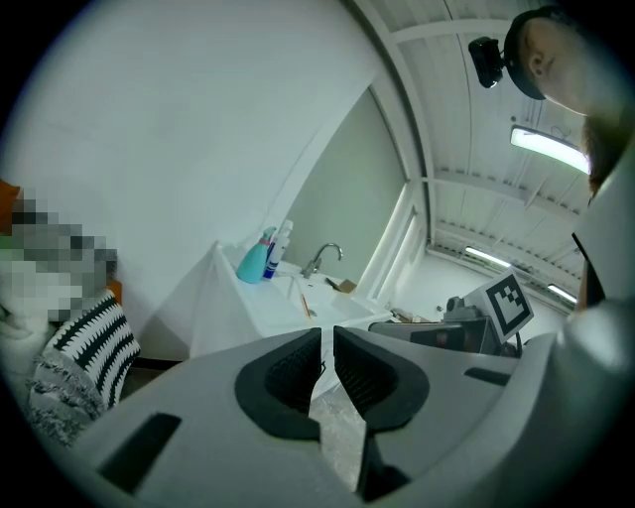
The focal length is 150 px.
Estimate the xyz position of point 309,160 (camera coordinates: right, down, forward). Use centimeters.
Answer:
(-6.4, -49.4, 72.4)

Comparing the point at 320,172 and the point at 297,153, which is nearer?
the point at 297,153

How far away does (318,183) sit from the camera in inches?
39.66

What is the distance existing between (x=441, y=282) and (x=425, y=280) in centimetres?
50.7

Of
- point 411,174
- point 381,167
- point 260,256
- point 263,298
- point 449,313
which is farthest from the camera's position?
point 411,174

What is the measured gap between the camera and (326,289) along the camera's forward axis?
97.5 cm

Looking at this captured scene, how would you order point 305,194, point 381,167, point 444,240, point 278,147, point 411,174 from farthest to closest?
point 444,240, point 411,174, point 381,167, point 305,194, point 278,147

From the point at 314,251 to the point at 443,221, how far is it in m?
3.74

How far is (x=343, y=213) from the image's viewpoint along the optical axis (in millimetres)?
1313

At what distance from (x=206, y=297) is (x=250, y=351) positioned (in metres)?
0.61

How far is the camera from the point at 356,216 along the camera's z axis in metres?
1.47

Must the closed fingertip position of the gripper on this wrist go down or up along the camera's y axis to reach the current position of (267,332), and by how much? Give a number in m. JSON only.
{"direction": "down", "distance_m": 0.089}

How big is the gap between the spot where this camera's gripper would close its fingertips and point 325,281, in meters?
0.98

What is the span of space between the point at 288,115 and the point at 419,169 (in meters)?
2.17

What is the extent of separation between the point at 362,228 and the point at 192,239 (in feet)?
4.95

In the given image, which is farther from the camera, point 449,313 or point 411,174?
point 411,174

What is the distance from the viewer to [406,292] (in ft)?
13.99

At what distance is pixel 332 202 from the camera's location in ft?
3.85

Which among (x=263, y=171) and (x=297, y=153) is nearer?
(x=263, y=171)

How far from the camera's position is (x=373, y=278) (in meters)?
2.01

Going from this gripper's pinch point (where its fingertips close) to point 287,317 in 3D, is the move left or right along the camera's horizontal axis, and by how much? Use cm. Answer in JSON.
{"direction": "left", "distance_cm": 9.6}

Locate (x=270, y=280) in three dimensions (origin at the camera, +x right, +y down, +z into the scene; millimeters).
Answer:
(-202, 110, 575)

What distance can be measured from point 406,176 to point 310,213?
191.7 cm

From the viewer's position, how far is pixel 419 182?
6.648 ft

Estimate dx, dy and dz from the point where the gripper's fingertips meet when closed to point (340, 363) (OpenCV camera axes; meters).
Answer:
(0.006, 0.027, -0.016)

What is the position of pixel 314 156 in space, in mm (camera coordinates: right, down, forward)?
(-39, -526, 733)

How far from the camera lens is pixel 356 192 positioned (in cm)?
133.3
